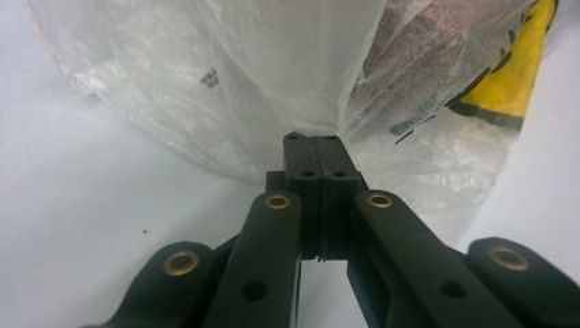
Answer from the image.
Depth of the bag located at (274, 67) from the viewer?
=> Approx. 10.7 centimeters
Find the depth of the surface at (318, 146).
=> Approx. 9.7 centimeters
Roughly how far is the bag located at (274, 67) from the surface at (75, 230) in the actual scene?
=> Approx. 8.8 centimeters
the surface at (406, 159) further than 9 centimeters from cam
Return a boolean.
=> True
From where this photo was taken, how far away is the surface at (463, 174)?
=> Approx. 12.9 centimeters
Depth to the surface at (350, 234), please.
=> Approx. 7.8 centimeters
